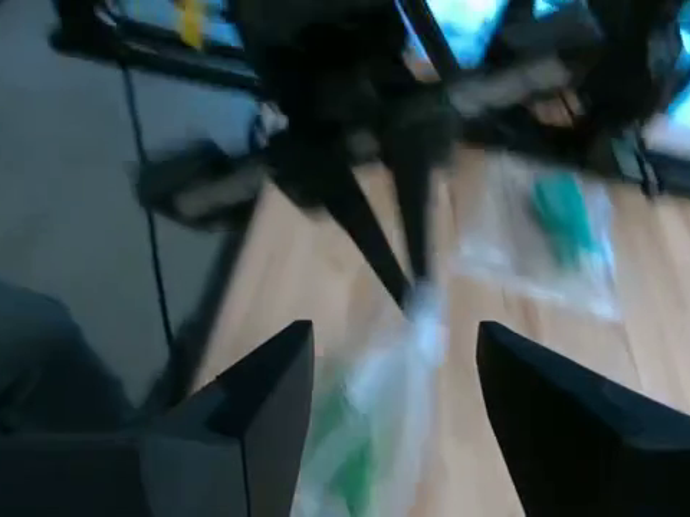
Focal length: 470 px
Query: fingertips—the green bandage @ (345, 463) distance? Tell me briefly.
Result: The gap from the gripper tips to the green bandage @ (345, 463) is around 23.6 cm.
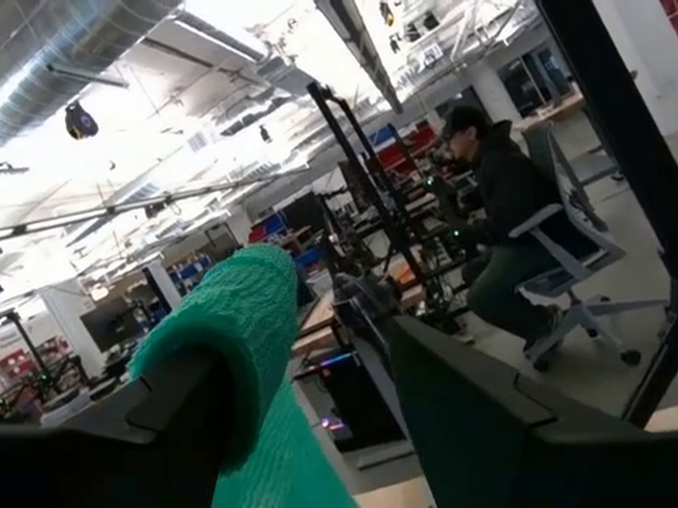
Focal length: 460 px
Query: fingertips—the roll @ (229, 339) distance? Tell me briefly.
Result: The gap from the gripper tips to the roll @ (229, 339) is around 3.2 cm.
